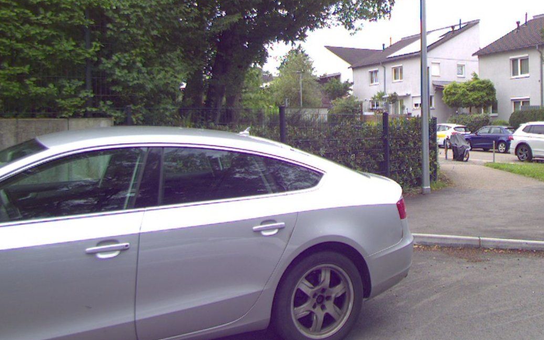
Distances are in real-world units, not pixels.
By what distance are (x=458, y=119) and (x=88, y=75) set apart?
29.7 metres

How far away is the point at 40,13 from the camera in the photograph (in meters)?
6.32

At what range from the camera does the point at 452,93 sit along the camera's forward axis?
33.5 metres

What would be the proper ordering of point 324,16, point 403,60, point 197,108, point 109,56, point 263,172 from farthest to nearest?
point 403,60 → point 197,108 → point 324,16 → point 109,56 → point 263,172

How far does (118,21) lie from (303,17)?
14.3 feet

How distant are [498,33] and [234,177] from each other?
3900cm

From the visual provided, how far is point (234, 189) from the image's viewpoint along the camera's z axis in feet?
13.5

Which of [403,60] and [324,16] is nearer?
[324,16]

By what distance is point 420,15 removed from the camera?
31.9ft

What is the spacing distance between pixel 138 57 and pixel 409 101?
39.2 meters

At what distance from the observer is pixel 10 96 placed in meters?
6.23

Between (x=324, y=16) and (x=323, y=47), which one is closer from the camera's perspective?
(x=324, y=16)

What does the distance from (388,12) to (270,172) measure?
11.4 m

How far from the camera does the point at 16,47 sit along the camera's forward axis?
6.21m

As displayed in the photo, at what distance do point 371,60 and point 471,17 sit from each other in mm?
9969

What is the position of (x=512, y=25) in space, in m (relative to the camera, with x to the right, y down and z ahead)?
(18.91, -10.94, 38.05)

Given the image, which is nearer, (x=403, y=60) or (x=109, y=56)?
(x=109, y=56)

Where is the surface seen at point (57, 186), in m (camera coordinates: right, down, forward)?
(-1.64, 0.10, 4.28)

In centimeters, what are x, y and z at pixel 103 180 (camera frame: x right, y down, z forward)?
(-131, 7, 434)

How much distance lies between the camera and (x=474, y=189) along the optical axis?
33.4ft

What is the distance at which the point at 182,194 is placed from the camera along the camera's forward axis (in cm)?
465

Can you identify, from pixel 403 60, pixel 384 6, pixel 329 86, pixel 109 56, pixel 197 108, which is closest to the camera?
pixel 109 56

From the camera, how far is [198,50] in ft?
30.4
